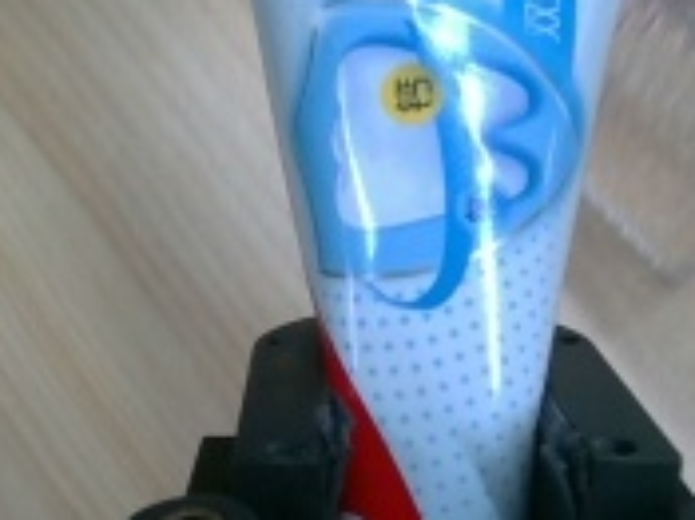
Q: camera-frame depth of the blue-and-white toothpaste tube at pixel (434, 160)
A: The blue-and-white toothpaste tube at pixel (434, 160) sits about 8 cm away.
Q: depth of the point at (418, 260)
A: The point at (418, 260) sits about 8 cm away.
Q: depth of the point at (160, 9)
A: The point at (160, 9) sits about 27 cm away.
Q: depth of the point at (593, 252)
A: The point at (593, 252) sits about 24 cm away.
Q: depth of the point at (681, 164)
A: The point at (681, 164) sits about 24 cm away.
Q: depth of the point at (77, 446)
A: The point at (77, 446) sits about 22 cm away.
